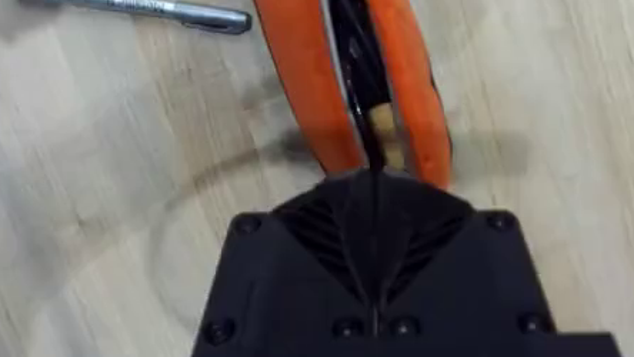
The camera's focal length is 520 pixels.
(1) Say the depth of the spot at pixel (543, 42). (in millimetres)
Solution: 333 mm
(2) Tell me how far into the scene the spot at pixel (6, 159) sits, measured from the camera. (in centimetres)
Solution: 34.6 cm
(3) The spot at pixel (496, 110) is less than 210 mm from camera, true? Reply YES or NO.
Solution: NO
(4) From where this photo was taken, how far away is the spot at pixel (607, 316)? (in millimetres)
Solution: 354 mm
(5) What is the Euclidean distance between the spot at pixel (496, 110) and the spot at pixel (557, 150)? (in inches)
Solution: 2.0 in
